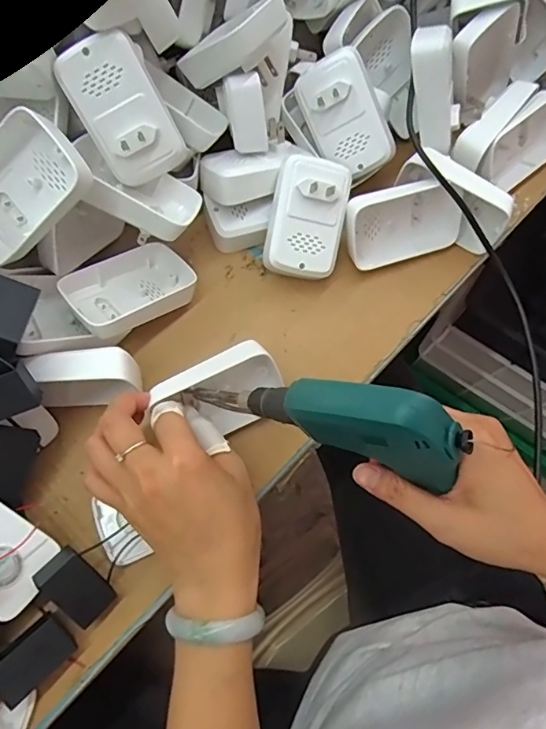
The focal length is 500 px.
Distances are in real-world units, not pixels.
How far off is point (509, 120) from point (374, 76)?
4.83 inches

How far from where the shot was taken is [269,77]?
1.301ft

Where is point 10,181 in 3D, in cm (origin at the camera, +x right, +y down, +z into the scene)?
(-17.7, -12.4, 33.7)

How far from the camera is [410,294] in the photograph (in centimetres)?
42.7

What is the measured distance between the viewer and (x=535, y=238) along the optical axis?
972 millimetres

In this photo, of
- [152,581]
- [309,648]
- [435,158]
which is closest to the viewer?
[152,581]

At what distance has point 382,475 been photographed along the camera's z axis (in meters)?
0.312

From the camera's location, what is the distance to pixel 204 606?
0.974 ft

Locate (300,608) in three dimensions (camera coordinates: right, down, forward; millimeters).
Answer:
(36, 315, 645)

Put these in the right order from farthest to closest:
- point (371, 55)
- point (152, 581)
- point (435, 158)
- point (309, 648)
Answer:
point (309, 648) → point (371, 55) → point (435, 158) → point (152, 581)

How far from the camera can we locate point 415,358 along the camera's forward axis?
1.111 m

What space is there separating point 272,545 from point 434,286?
2.643 ft

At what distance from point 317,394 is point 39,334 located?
0.219 m

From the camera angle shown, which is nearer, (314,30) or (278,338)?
(278,338)

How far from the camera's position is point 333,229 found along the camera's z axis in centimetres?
39.7

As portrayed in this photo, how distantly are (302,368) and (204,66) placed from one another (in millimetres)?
252

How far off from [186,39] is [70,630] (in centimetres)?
46.1

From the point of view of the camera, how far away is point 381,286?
42.4 centimetres

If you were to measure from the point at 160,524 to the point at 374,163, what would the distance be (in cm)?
32.2

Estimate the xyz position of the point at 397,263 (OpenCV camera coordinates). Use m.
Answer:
(0.106, -0.086, 0.424)

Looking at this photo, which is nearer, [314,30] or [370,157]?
[370,157]

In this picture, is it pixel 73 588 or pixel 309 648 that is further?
pixel 309 648

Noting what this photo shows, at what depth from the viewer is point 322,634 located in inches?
23.38
